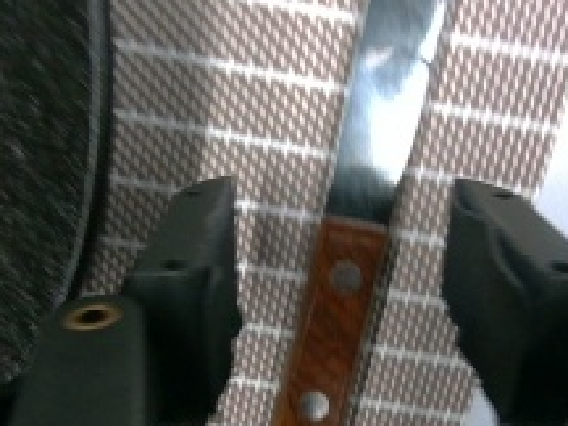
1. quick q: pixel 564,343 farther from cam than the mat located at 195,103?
no
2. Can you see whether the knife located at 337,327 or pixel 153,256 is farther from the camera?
knife located at 337,327
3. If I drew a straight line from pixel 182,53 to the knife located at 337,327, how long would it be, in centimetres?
6.2
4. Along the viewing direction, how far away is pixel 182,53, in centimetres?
10.9
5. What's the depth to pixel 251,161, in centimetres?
11.2
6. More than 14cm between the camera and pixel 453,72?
no
